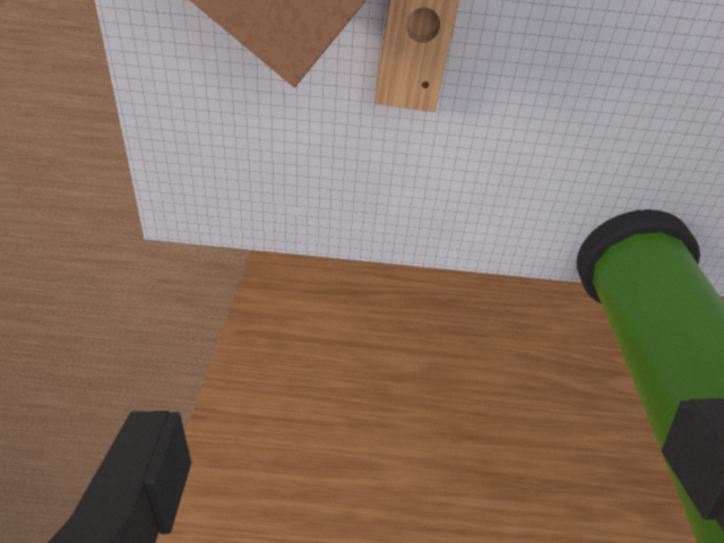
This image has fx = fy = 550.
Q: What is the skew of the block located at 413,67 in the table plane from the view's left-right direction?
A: approx. 83 deg
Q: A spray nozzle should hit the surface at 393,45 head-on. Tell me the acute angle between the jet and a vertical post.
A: approx. 0 deg
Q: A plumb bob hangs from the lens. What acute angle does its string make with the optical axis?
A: approx. 39 deg
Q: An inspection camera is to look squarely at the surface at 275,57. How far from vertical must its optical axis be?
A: approx. 0 deg
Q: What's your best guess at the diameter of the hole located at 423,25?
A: approx. 2.0 cm
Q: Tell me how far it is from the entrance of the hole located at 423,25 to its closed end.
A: approx. 1.5 cm
